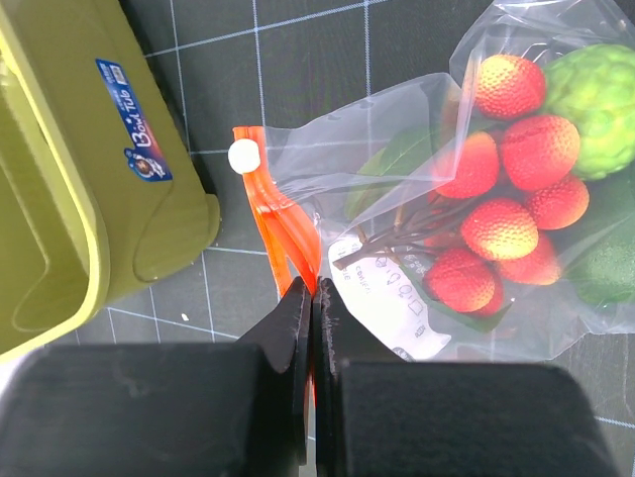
(1) Between pixel (x=152, y=218) and pixel (x=17, y=55), which is nearer the lens?
Solution: That's pixel (x=17, y=55).
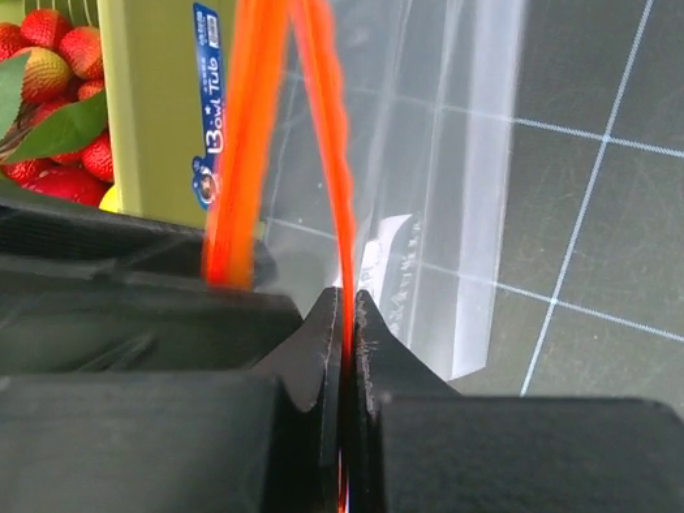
(2) Between pixel (x=639, y=50) and pixel (x=35, y=233), which is nearer the lens?
Solution: That's pixel (x=35, y=233).
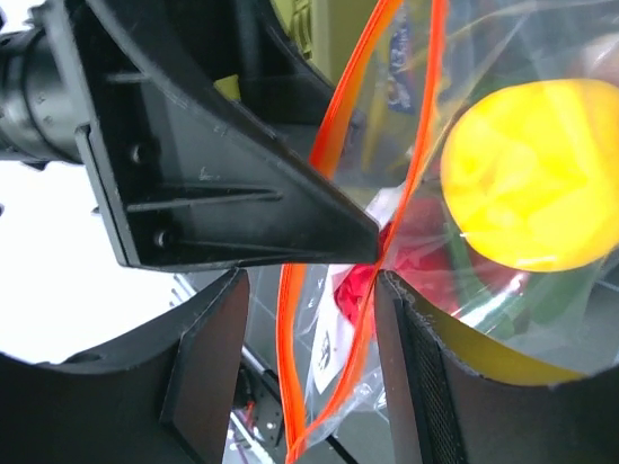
(3) Between pixel (x=272, y=319) and pixel (x=319, y=19), which is nearer the lens?
Solution: That's pixel (x=319, y=19).
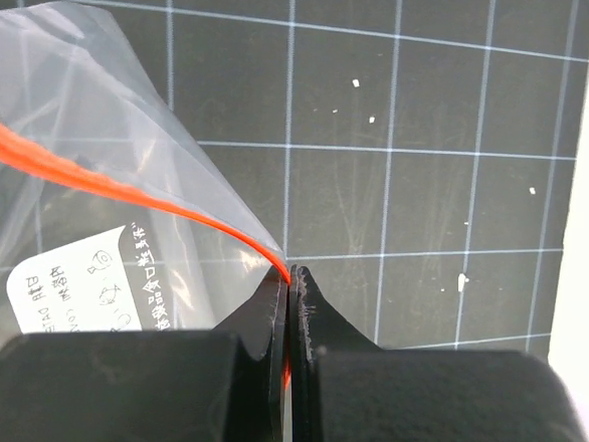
(4) Between pixel (x=471, y=81) and pixel (x=312, y=312), which is nearer the lens?
Solution: That's pixel (x=312, y=312).
